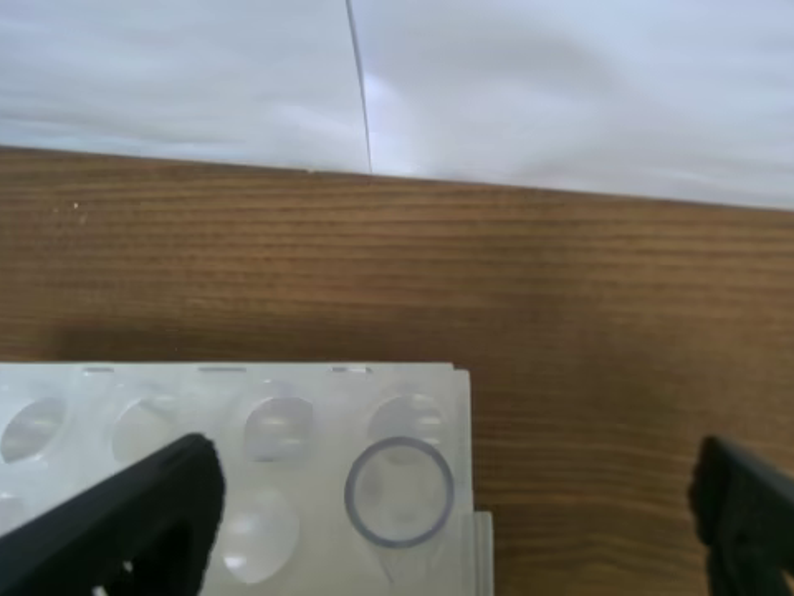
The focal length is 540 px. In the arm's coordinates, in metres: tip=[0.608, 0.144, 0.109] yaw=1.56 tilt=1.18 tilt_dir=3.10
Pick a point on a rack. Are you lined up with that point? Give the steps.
Rack: pixel (126, 432)
Spot straight below the gripper: (458, 500)
Offset right in the image ≈ -0.078 m
Offset up in the image ≈ 0.010 m
Image right, in the arm's axes = (cos(yaw), sin(yaw)) = (cos(1.56), sin(1.56)) = (0.011, 1.000)
Image up, in the arm's axes = (-sin(yaw), cos(yaw)) = (-1.000, 0.011)
Move = offset right × image right + offset up × image up = -0.078 × (0.011, 1.000) + 0.010 × (-1.000, 0.011) = (-0.011, -0.078) m
Target = tip + move = (0.608, 0.144) + (-0.011, -0.078) = (0.597, 0.066) m
Distance to move = √((-0.011)² + (-0.078)²) = 0.079 m
Lined up (within 0.02 m)? 0.079 ≥ 0.02, so no
